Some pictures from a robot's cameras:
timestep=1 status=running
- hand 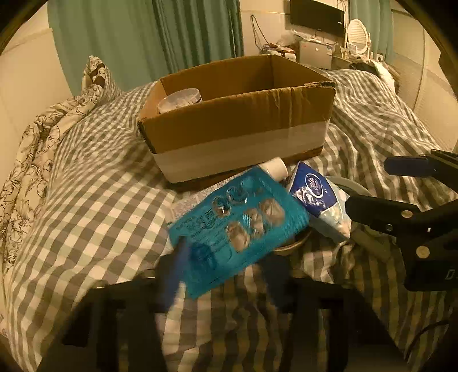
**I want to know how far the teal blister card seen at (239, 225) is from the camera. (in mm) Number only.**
112

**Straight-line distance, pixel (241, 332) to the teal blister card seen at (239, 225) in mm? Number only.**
76

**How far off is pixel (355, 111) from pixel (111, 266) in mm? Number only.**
471

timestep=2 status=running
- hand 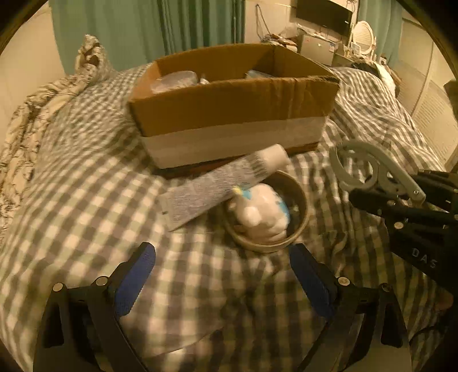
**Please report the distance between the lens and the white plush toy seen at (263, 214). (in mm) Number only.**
133

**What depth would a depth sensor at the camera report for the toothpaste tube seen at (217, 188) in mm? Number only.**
134

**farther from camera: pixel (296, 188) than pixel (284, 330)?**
yes

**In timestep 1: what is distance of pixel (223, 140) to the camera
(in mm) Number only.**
168

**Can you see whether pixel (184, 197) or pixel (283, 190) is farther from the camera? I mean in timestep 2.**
pixel (283, 190)

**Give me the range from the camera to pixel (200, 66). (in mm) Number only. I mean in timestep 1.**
244

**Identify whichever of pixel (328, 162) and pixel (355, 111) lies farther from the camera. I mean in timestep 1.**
pixel (355, 111)

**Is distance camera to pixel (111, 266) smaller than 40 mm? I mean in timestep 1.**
no

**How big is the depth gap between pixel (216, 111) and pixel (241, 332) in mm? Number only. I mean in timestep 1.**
50

